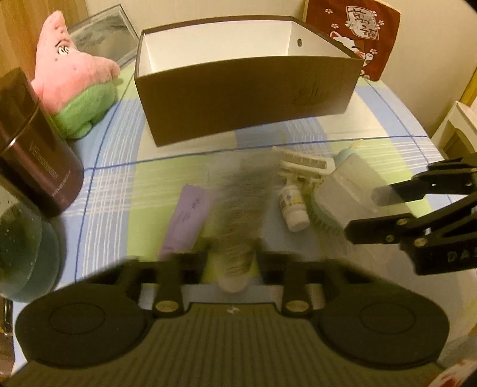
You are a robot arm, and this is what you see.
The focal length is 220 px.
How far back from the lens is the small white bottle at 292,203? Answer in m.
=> 0.236 meters or so.
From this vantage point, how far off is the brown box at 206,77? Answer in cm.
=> It's roughly 23.9 centimeters from the lens.
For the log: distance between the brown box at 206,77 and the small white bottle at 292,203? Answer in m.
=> Close to 0.177 meters.
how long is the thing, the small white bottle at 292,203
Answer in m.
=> Approximately 0.054 meters.
